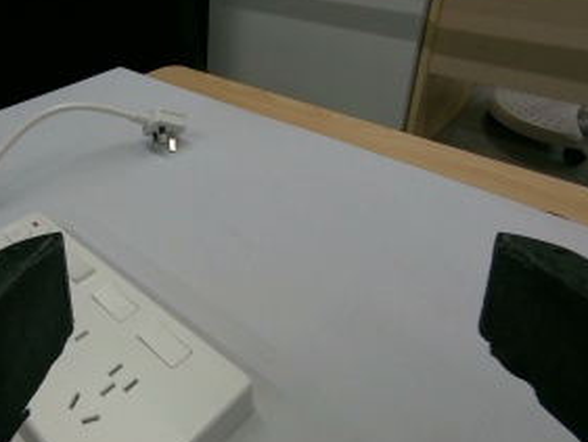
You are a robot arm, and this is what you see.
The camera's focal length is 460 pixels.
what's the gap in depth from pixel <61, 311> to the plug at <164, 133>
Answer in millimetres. 343mm
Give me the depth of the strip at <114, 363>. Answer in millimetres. 217mm
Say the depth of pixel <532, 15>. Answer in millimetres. 1239mm
